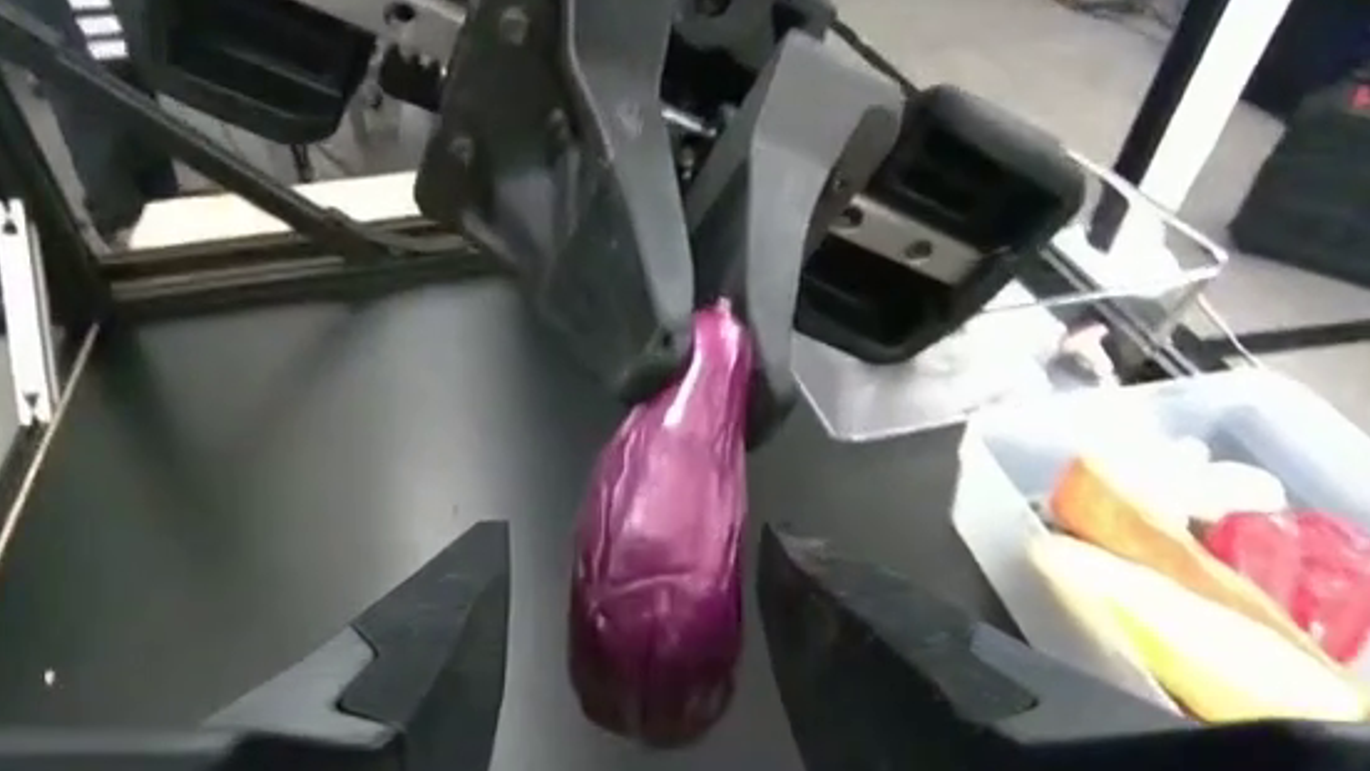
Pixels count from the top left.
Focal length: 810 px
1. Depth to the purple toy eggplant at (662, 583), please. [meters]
approx. 0.092 m
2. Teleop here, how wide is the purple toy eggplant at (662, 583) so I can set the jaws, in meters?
approx. 0.020 m
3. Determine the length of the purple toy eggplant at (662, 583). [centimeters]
approx. 4.3 cm
